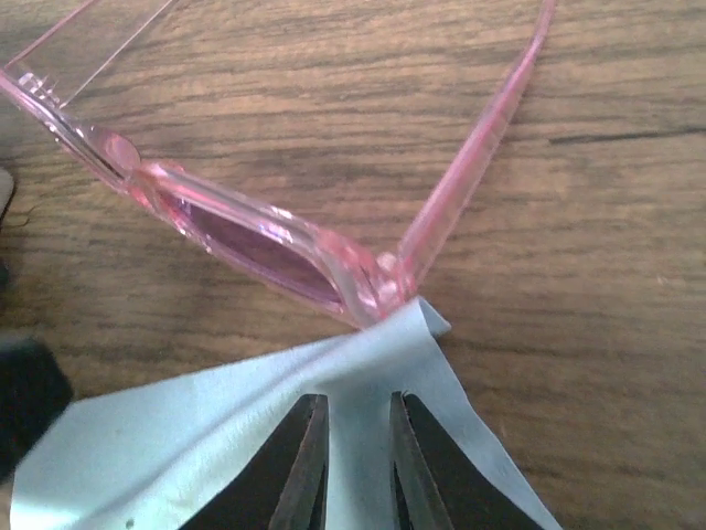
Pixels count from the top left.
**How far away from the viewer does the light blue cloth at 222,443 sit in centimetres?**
11

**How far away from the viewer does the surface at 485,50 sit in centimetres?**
12

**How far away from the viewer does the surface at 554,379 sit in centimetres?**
9

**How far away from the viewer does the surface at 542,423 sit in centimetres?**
9

